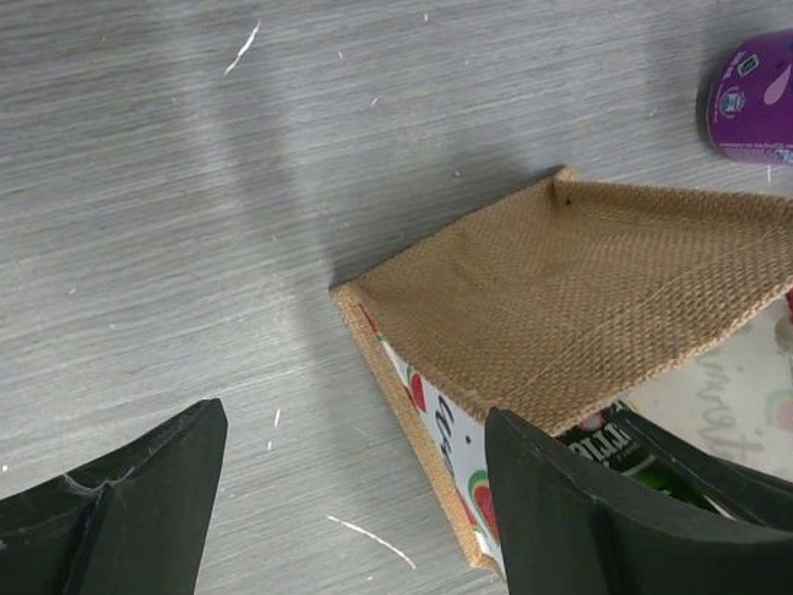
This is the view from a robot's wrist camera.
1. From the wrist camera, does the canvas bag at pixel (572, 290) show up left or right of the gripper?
right
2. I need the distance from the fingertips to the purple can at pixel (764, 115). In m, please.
0.267
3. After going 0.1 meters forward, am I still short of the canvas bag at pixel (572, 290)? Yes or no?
No.
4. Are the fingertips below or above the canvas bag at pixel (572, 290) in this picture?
Below.
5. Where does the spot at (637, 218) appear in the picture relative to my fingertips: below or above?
Above.
